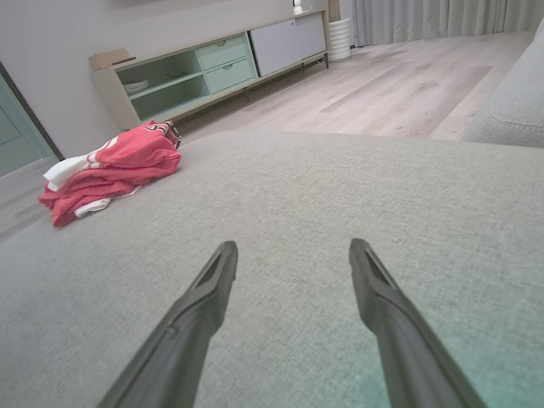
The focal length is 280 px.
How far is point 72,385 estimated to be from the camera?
145 mm

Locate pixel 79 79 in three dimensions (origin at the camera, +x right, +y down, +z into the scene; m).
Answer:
(-1.198, -0.771, 1.837)

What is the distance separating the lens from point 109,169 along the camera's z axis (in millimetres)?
343

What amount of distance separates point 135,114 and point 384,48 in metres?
2.722

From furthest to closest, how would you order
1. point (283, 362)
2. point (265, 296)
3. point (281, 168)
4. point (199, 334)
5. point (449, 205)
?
point (281, 168) → point (449, 205) → point (265, 296) → point (283, 362) → point (199, 334)

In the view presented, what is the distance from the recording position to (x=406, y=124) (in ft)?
4.128

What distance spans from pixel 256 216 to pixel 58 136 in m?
2.136

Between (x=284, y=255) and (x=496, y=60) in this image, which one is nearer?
(x=284, y=255)

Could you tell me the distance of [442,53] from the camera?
90.59 inches

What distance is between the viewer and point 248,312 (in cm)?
14.5

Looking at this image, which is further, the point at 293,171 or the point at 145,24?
the point at 145,24

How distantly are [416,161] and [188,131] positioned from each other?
2042 millimetres

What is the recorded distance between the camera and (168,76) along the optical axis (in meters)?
2.019

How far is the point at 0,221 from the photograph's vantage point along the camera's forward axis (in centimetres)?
163.9

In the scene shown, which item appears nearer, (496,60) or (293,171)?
(293,171)

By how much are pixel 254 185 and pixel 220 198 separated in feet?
0.109

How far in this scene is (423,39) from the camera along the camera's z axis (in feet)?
10.112

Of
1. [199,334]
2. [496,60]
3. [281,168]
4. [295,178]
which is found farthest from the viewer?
[496,60]

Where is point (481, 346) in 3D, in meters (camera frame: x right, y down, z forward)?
(0.081, 0.055, 0.097)

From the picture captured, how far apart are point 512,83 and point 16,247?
2.449ft

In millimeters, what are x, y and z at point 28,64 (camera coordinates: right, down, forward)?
(-1377, -786, 1658)

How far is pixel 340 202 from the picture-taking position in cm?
20.5

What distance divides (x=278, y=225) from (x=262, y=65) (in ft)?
7.650
